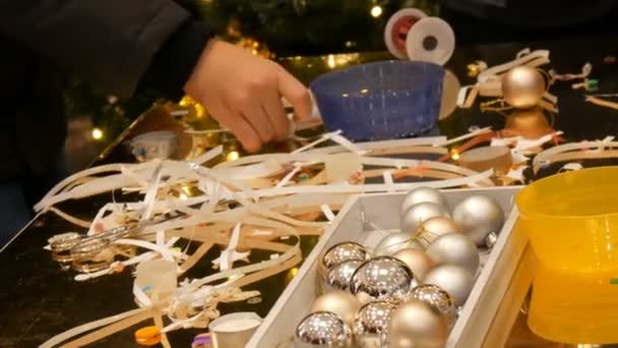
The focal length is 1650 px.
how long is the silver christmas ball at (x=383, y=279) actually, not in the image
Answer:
0.2 ft
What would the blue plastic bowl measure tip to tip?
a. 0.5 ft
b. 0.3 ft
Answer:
a. 0.5 ft
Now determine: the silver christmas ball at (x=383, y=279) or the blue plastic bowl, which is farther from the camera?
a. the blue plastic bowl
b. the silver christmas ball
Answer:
a. the blue plastic bowl
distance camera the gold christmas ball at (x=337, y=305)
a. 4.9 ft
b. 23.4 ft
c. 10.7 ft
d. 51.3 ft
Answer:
a. 4.9 ft
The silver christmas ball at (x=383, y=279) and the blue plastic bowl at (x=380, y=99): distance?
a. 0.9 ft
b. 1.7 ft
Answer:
b. 1.7 ft
